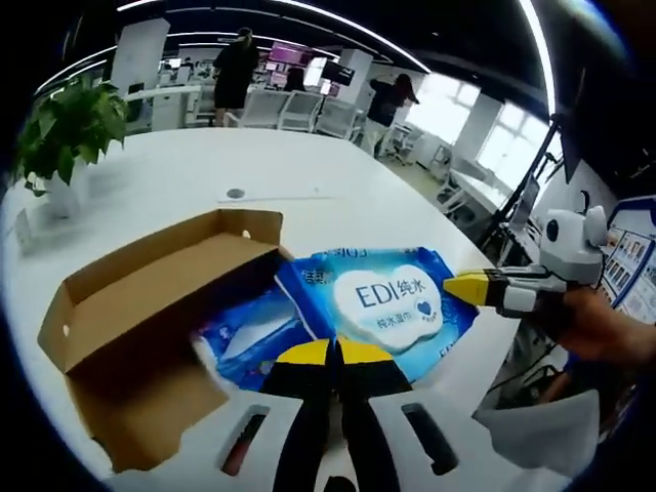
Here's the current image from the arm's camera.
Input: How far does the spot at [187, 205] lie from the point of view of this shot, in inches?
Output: 14 in.
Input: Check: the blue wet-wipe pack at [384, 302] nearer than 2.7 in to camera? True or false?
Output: False.
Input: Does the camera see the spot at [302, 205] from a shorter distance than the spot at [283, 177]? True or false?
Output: True.
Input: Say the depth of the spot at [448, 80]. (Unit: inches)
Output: 148 in.
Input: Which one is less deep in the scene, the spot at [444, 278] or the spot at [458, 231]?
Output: The spot at [444, 278].
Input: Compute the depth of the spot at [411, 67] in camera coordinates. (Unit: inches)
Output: 170 in.
